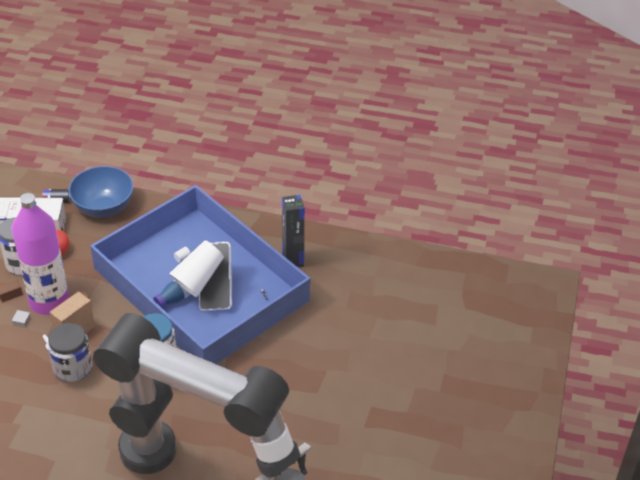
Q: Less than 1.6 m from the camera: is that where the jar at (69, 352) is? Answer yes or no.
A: No.
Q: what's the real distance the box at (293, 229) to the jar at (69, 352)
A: 0.56 m.
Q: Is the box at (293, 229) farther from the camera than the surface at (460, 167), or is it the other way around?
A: The surface at (460, 167).
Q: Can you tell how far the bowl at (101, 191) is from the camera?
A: 2.91 m.
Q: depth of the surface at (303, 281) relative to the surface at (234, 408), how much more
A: 0.51 m.
